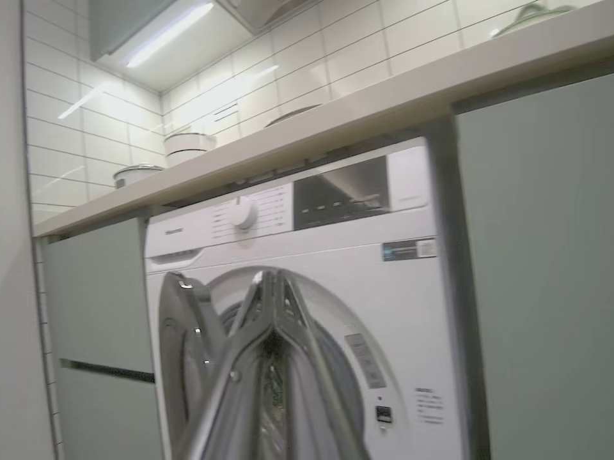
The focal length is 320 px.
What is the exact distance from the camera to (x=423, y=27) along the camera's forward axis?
1.106 meters

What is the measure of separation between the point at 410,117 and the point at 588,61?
0.627 ft

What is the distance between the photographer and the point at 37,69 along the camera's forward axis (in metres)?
1.205

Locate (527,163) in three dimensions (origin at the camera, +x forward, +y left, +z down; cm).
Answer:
(39.1, -25.3, -7.5)

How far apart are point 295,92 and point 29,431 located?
158.4cm

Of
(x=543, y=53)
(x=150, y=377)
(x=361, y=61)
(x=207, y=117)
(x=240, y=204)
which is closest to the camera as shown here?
(x=543, y=53)

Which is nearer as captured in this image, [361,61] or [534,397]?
[534,397]

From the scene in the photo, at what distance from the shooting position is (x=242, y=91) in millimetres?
1492

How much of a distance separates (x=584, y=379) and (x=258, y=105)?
1407 mm

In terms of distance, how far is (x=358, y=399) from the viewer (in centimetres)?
46.6

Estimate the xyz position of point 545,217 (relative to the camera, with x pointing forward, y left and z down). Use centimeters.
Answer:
(38.0, -26.9, -1.3)

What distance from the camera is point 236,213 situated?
56.9 centimetres

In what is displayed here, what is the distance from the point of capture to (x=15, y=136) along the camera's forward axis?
3.538 feet

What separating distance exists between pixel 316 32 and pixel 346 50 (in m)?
0.173

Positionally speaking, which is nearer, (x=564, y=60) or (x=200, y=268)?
(x=564, y=60)

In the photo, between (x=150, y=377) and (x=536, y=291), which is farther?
(x=150, y=377)

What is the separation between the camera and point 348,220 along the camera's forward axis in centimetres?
47.6

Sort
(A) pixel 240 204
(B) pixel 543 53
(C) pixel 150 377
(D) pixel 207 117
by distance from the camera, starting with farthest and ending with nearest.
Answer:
1. (D) pixel 207 117
2. (C) pixel 150 377
3. (A) pixel 240 204
4. (B) pixel 543 53

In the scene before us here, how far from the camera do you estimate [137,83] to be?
5.492ft

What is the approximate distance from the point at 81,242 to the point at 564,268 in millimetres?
1107

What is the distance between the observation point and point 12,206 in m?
1.015

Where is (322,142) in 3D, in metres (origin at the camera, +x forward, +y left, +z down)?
(0.519, -0.024, -0.139)

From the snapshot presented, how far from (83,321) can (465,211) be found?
103.1cm
